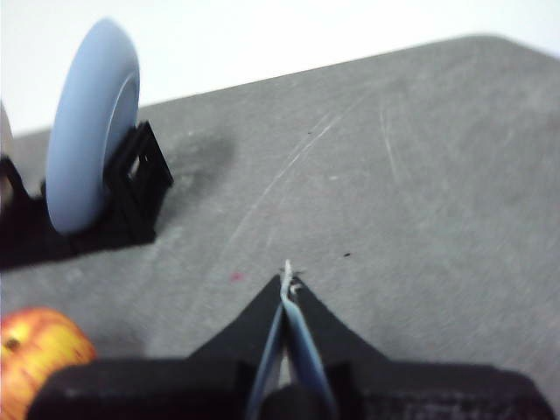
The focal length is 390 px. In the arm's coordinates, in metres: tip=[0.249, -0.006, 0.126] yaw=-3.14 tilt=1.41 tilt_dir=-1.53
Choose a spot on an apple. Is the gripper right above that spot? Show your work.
Apple: at (44, 341)
Where the gripper would land: below the image
Offset right in the image ≈ -0.145 m
Offset up in the image ≈ 0.044 m
Image right, in the arm's axes = (cos(yaw), sin(yaw)) = (cos(-3.14), sin(-3.14)) = (-1.000, -0.002)
Image up, in the arm's axes = (-sin(yaw), cos(yaw)) = (0.002, -1.000)
Move = offset right * image right + offset up * image up = -0.145 * (-1.000, -0.002) + 0.044 * (0.002, -1.000) = (0.145, -0.044) m
Target = tip + move = (0.249, -0.006) + (0.145, -0.044) = (0.394, -0.050) m
Distance to move = sqrt(0.145^2 + (-0.044)^2) = 0.152 m
Lined up (within 0.02 m)? 0.152 >= 0.02, so no
